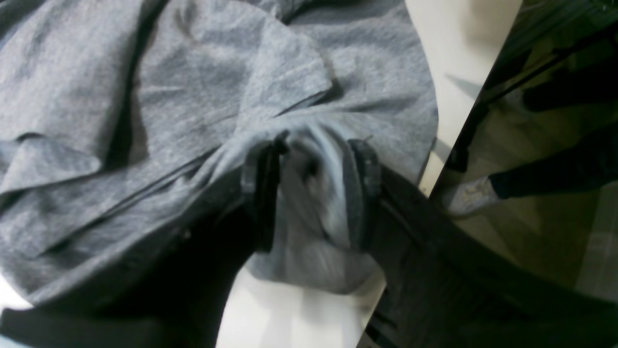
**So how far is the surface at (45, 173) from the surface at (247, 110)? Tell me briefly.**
They're about 3.9in apart.

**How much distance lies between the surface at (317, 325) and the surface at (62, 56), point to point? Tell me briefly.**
Roughly 7.7in in a straight line.

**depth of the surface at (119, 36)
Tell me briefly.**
About 5.4in.

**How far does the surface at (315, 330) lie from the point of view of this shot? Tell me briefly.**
I'd estimate 5.9in.

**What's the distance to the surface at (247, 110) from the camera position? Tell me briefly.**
6.0in, roughly.

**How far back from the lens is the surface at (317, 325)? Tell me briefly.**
Around 5.9in.

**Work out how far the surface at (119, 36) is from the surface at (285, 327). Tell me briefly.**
Straight line: 7.2in.

